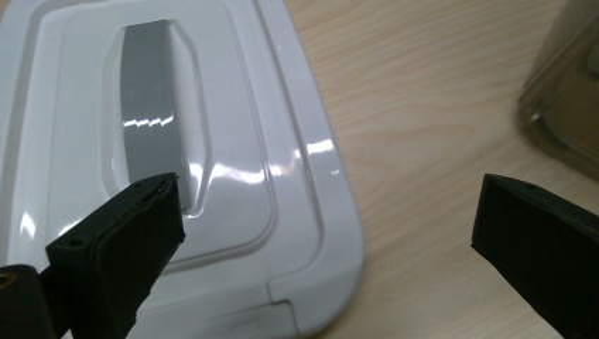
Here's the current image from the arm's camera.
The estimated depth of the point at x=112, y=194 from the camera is 0.149 m.
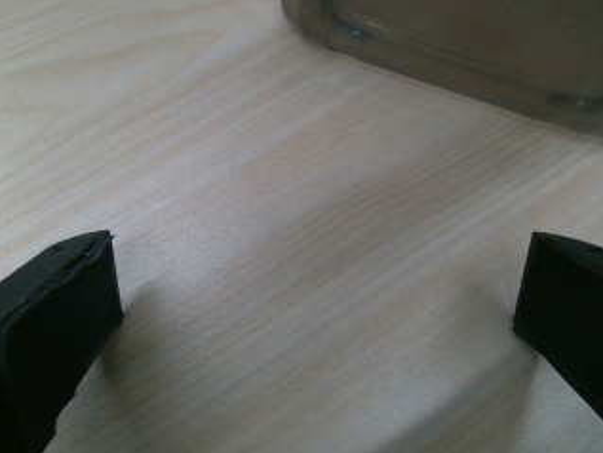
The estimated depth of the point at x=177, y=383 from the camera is 0.092 m.
